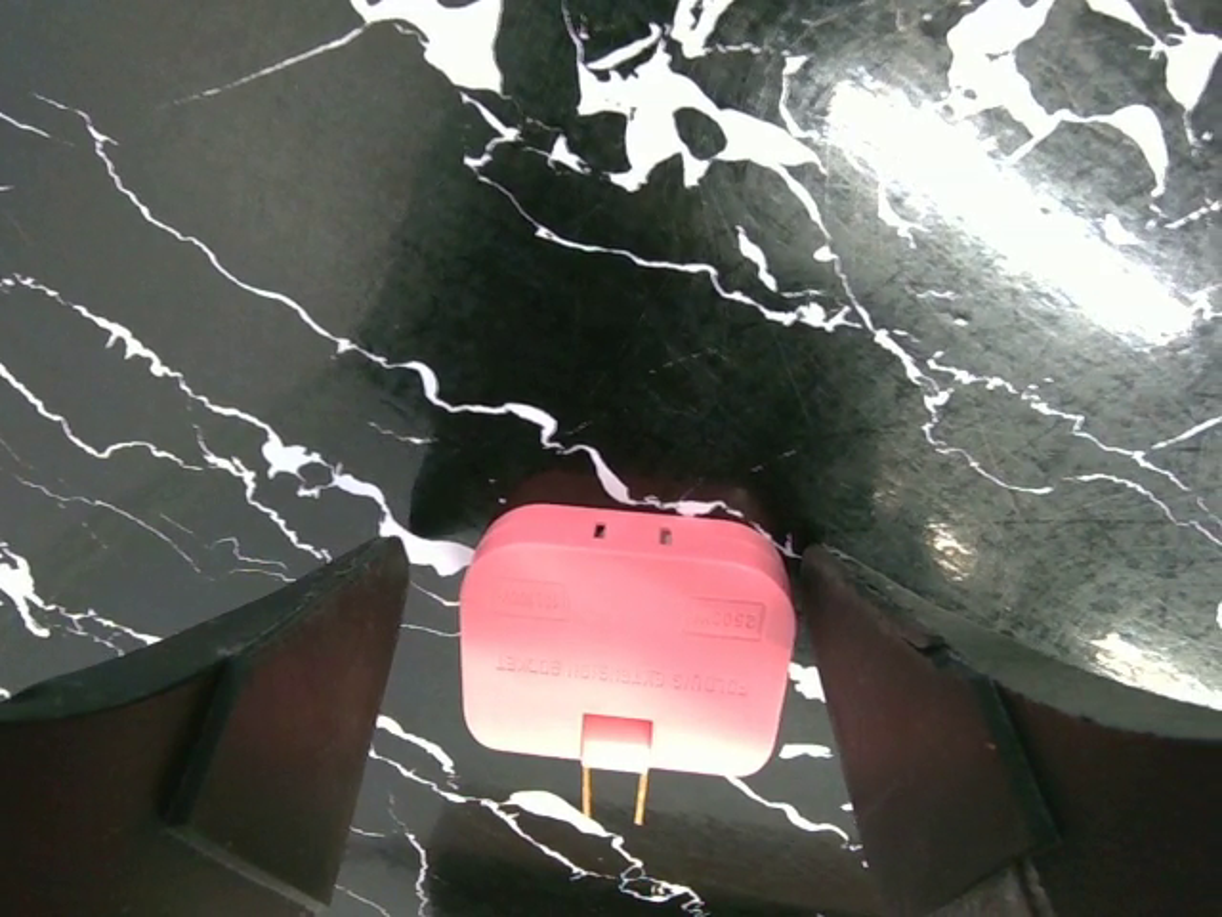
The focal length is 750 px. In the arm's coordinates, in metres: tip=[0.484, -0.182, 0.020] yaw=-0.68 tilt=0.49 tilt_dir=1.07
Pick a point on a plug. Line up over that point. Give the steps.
Plug: at (625, 639)
Spot straight below the gripper: (604, 562)
Gap right in the picture ≈ 0.005 m
Gap up in the picture ≈ -0.010 m
Picture right, in the arm's axes = (cos(yaw), sin(yaw)) = (cos(-0.68), sin(-0.68)) = (0.778, -0.629)
Picture up, in the arm's axes = (-sin(yaw), cos(yaw)) = (0.629, 0.778)
Move = gap right · picture right + gap up · picture up = 0.005 · (0.778, -0.629) + (-0.010) · (0.629, 0.778) = (-0.002, -0.011) m
New position = tip + move = (0.484, -0.182) + (-0.002, -0.011) = (0.482, -0.193) m
Length of the move = √((-0.002)² + (-0.011)²) = 0.011 m
Lined up to begin with (within 0.02 m)? 0.011 < 0.02, so yes
